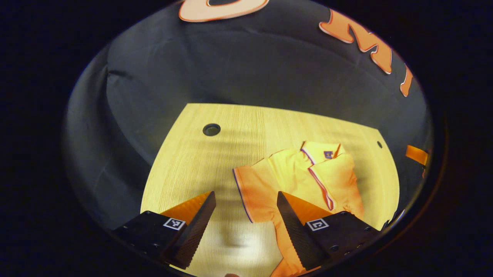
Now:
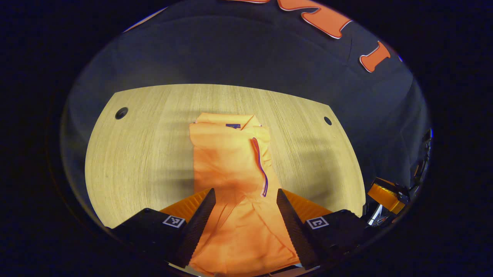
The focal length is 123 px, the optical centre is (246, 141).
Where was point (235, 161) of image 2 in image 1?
[340, 181]
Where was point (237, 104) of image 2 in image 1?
[323, 132]
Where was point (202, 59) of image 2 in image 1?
[296, 86]
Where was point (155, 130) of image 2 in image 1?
[261, 155]
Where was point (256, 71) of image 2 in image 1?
[336, 103]
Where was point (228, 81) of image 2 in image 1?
[312, 110]
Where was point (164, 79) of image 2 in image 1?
[254, 100]
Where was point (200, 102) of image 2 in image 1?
[295, 129]
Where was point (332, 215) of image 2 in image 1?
on the gripper
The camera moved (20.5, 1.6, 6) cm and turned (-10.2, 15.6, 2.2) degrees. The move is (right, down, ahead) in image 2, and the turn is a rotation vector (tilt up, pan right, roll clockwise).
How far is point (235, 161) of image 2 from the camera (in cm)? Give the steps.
In image 1: (340, 181)
Lens distortion: too large to triangulate
Estimated depth ≈ 26.2 cm
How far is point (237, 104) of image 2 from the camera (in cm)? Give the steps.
In image 1: (323, 132)
Lens distortion: too large to triangulate
Estimated depth ≈ 37.6 cm
